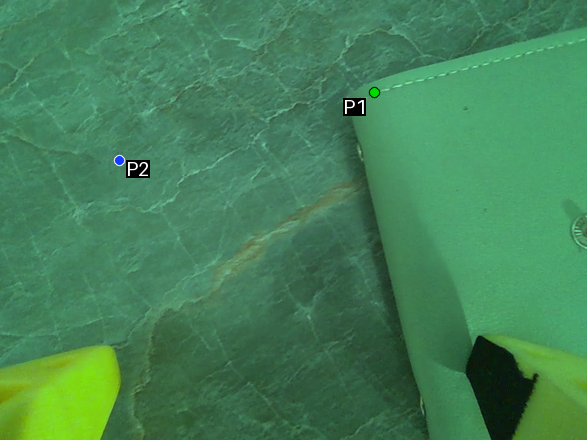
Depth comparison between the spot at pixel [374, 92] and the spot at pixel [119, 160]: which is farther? spot at pixel [119, 160]
